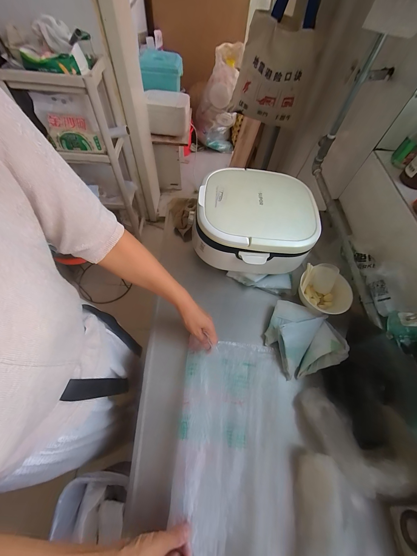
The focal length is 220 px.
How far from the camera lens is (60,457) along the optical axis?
0.384m

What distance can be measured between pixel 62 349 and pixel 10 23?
1262mm

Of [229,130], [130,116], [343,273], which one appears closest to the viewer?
[343,273]

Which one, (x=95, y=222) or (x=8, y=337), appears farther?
(x=95, y=222)

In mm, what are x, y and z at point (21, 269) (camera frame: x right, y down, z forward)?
(-169, -8, 198)

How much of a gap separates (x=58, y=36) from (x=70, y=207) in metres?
0.914

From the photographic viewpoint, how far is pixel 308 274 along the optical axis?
0.600m

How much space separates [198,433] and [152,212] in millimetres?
1638

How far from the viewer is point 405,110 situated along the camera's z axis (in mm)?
559

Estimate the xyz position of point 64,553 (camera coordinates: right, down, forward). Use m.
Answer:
(-0.180, 0.343, 0.273)

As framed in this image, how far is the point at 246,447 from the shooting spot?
455 millimetres

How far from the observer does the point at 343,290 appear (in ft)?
1.929

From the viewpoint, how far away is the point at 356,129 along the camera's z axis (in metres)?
0.911

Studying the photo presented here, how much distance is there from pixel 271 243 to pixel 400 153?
41.1 cm

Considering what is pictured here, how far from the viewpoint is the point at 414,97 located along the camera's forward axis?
514 mm

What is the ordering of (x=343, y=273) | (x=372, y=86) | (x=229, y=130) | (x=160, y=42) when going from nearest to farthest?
1. (x=343, y=273)
2. (x=372, y=86)
3. (x=160, y=42)
4. (x=229, y=130)

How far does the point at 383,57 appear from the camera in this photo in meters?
0.556

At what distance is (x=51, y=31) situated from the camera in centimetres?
72.3

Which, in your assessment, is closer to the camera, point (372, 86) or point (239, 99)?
point (372, 86)

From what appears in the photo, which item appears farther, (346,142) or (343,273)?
(346,142)

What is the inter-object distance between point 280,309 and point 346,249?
25.7 cm

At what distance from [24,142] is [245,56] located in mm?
1031

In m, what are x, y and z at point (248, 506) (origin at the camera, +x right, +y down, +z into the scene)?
(0.076, 0.433, 0.415)
